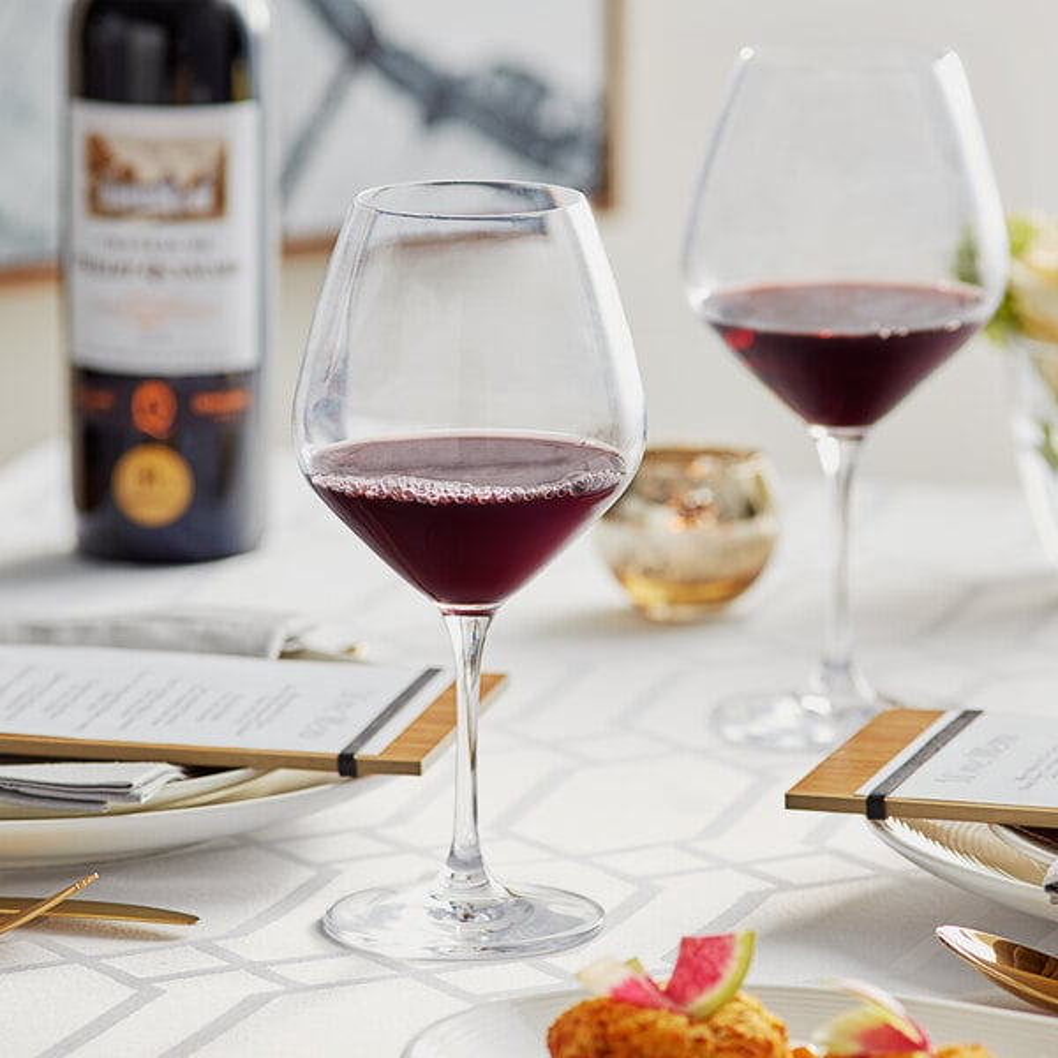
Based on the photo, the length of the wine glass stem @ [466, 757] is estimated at 3 inches.
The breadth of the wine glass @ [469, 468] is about 4 inches.
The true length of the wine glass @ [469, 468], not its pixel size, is 9 inches.
